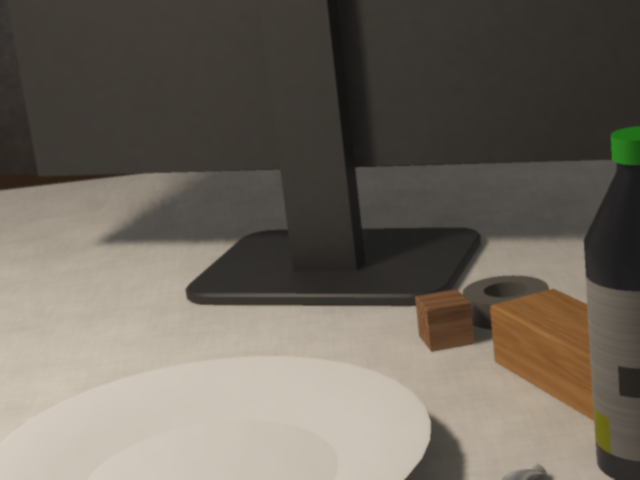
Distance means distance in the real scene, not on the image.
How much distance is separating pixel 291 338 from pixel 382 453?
0.239 m

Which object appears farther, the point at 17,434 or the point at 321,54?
the point at 321,54

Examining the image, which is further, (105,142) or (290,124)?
(105,142)

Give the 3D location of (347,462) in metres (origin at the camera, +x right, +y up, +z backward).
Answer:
(0.016, -0.128, -0.790)

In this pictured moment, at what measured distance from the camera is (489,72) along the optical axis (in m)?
1.047

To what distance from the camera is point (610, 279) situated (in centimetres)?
70.9

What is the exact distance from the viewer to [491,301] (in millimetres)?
978

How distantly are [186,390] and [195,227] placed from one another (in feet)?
1.436

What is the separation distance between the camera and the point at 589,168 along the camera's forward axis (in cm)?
135.9

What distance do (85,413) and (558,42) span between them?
1.457ft

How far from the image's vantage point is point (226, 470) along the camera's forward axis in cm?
80.2

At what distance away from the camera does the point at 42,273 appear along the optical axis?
123.0 centimetres

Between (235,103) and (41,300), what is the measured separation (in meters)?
0.235

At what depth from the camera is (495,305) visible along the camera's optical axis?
2.965 feet

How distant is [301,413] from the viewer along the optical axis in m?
0.859

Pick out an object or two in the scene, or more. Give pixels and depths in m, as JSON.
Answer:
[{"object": "monitor", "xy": [325, 114], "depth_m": 1.071}]

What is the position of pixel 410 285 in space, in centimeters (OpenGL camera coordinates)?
(7.0, -3.5, -105.7)

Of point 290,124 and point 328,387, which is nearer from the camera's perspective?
point 328,387
